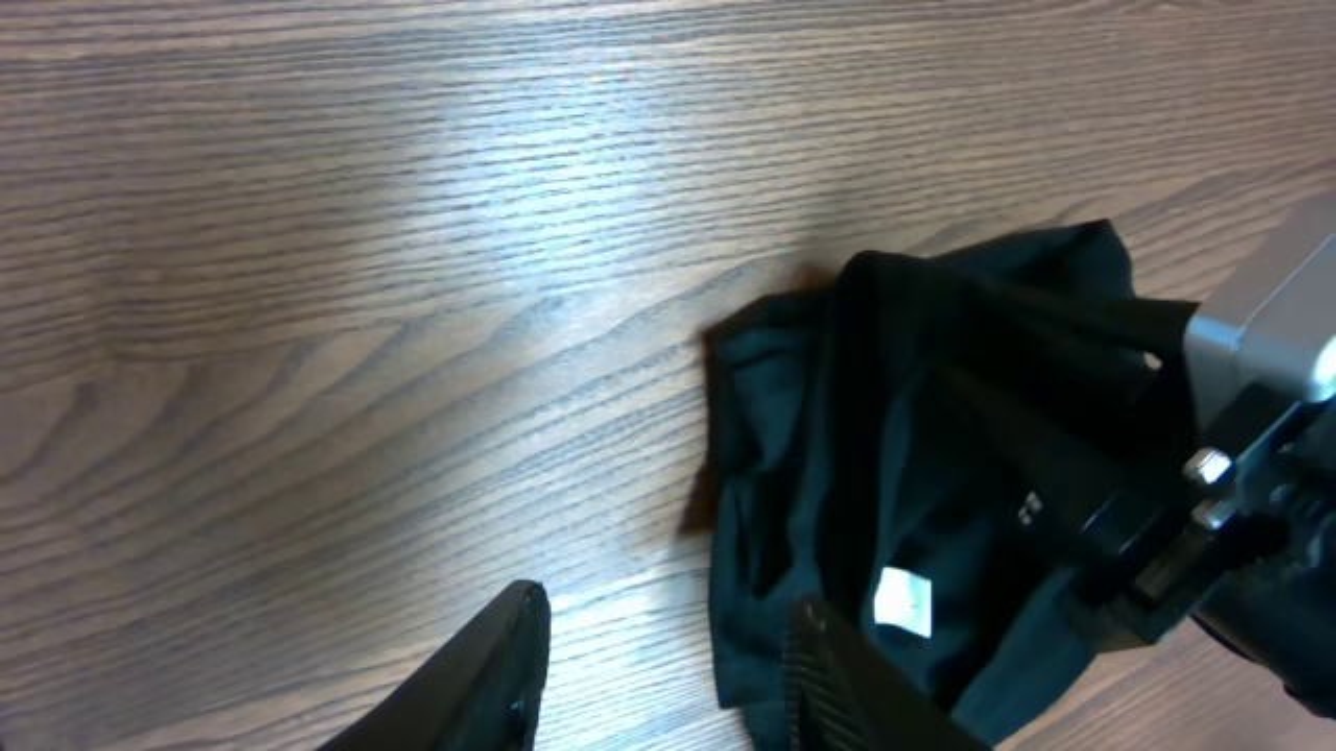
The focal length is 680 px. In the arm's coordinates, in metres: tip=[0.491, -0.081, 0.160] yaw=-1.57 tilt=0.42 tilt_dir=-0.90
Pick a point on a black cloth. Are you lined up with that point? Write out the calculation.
Black cloth: pixel (869, 487)
Where the gripper would land: (517, 383)
Gap right in the image ≈ 0.123 m
Gap up in the image ≈ -0.038 m
Image right, in the arm's axes = (cos(yaw), sin(yaw)) = (cos(-1.57), sin(-1.57)) = (0.001, -1.000)
Image up, in the arm's axes = (-sin(yaw), cos(yaw)) = (1.000, 0.001)
Move = gap right · image right + gap up · image up = 0.123 · (0.001, -1.000) + (-0.038) · (1.000, 0.001) = (-0.038, -0.123) m
Target = tip + move = (0.491, -0.081) + (-0.038, -0.123) = (0.453, -0.204) m
Distance to move = √((-0.038)² + (-0.123)²) = 0.129 m
Lined up (within 0.02 m)? 0.129 ≥ 0.02, so no
